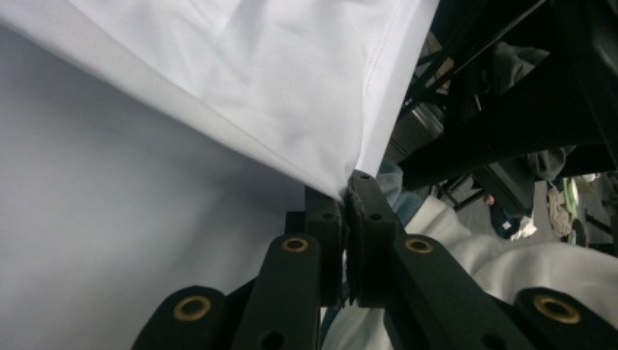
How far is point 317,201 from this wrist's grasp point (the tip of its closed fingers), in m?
0.021

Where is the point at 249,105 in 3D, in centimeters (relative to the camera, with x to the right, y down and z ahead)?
(-2.0, -2.4, 10.8)

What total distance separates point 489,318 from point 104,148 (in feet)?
0.309

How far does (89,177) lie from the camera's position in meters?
0.080

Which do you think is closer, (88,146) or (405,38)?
(88,146)

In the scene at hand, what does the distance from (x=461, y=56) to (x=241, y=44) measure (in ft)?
2.975

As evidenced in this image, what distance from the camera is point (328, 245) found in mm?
82

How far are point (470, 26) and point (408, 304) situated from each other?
3.169 feet

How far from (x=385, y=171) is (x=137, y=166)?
231 millimetres

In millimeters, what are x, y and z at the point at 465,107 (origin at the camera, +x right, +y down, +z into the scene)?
(377, -164, 759)

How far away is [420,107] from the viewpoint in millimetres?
1125

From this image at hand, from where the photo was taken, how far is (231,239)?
0.100 meters

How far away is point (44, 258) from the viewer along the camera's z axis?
0.238 ft

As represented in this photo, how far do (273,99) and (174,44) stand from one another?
0.036m

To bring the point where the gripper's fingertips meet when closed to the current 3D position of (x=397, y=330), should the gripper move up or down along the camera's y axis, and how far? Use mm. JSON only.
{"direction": "down", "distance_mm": 27}

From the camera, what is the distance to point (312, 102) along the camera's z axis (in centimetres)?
12.2

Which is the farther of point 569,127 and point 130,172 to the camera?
point 569,127

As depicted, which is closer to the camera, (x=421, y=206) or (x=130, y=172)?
(x=130, y=172)

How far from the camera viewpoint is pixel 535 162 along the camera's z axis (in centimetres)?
83.2

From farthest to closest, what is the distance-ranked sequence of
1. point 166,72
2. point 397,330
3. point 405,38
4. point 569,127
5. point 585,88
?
point 569,127, point 585,88, point 405,38, point 166,72, point 397,330

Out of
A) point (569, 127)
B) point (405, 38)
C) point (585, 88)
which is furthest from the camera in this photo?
point (569, 127)

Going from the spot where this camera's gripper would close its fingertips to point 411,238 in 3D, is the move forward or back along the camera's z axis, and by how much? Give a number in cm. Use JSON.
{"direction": "back", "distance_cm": 3.9}

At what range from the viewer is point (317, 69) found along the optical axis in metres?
0.126

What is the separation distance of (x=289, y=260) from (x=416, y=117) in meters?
1.167

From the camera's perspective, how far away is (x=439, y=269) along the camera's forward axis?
0.064 metres

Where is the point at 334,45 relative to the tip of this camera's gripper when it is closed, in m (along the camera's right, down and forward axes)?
(0.001, -0.062, 0.019)

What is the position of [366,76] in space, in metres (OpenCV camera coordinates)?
(0.027, -0.047, 0.149)
